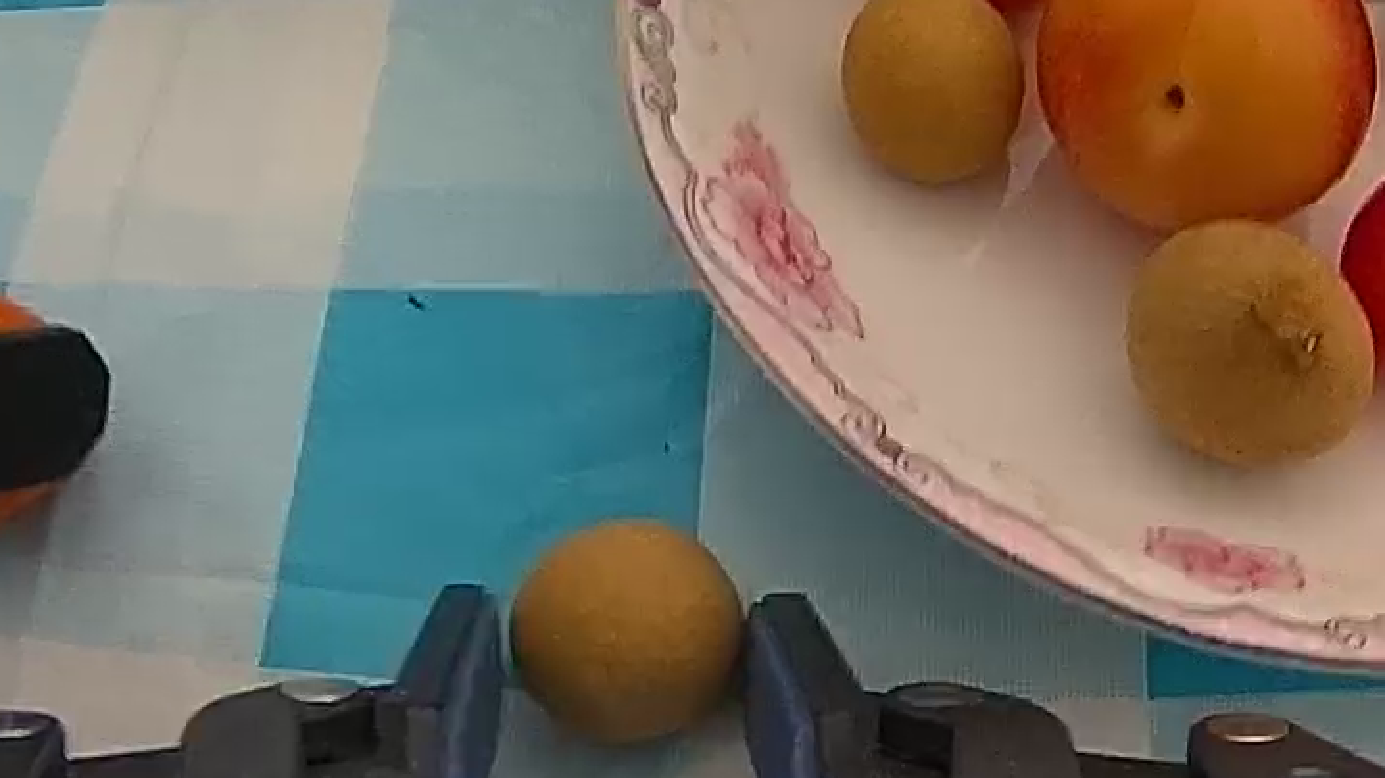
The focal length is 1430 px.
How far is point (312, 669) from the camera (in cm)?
17.7
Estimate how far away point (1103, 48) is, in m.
0.16
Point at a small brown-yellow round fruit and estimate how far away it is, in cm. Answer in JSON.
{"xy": [621, 631], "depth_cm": 13.9}
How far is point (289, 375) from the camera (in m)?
0.20
